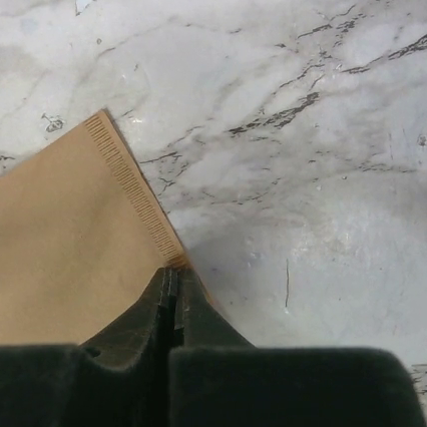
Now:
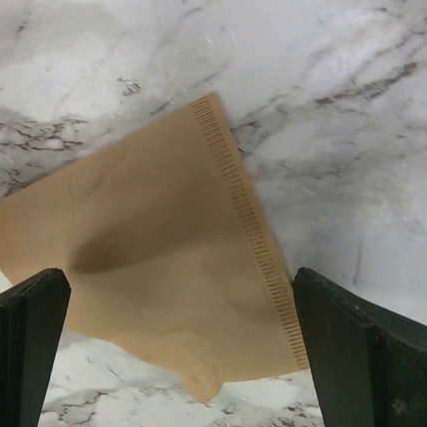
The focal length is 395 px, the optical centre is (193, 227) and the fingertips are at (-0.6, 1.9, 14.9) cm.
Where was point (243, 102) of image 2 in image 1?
[162, 134]
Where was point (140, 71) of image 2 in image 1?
[62, 108]
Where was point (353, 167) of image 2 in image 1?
[272, 192]
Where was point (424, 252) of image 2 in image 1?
[348, 271]
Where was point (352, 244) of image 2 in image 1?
[279, 266]
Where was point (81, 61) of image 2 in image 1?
[5, 100]
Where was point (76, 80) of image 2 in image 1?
[1, 118]
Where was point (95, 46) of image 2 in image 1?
[17, 85]
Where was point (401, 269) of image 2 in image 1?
[328, 288]
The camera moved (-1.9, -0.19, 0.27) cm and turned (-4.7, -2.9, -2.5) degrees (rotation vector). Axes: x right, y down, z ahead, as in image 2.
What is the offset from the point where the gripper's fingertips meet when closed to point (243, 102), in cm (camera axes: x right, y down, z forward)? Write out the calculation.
Same point in image 1: (162, 134)
Lens distortion: small
Corrected for the turn = (162, 134) rotated by (4.7, 2.9, 2.5) degrees = (186, 98)
Shift in x = 186 - 243 = -57 px
Pixels from centre = 186 - 193 = -7 px
Depth = (focal length * move right - pixels from centre * move ahead) / shift = (395 * (-1.9) - (-7) * 0.27) / (-57) = (-750.5 - (-1.89)) / (-57) = -748.61 / (-57) = 13.1 cm
Right of the camera = (x - centre x) * depth / focal length = (243 - 193) * 13.1 / 395 = 1.7 cm
Down from the camera = (y - centre y) * depth / focal length = (102 - 227) * 13.1 / 395 = -4.1 cm
From the fingertips = (right, down, depth) - fingertips = (1.7, -4.1, 13.1) - (-0.6, 1.9, 14.9) = (2.3, -6.0, -1.8) cm
Between the fingers? no
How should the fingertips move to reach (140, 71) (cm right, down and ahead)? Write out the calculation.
Same point in image 1: (62, 108)
Lens distortion: small
Corrected for the turn = (62, 108) rotated by (4.7, 2.9, 2.5) degrees = (86, 68)
Shift in x = 86 - 140 = -54 px
Pixels from centre = 86 - 193 = -107 px
Depth = (focal length * move right - pixels from centre * move ahead) / shift = (395 * (-1.9) - (-107) * 0.27) / (-54) = (-750.5 - (-28.89)) / (-54) = -721.61 / (-54) = 13.4 cm
Right of the camera = (x - centre x) * depth / focal length = (140 - 193) * 13.4 / 395 = -1.8 cm
Down from the camera = (y - centre y) * depth / focal length = (71 - 227) * 13.4 / 395 = -5.3 cm
From the fingertips = (right, down, depth) - fingertips = (-1.8, -5.3, 13.4) - (-0.6, 1.9, 14.9) = (-1.2, -7.2, -1.5) cm
Between the fingers? no
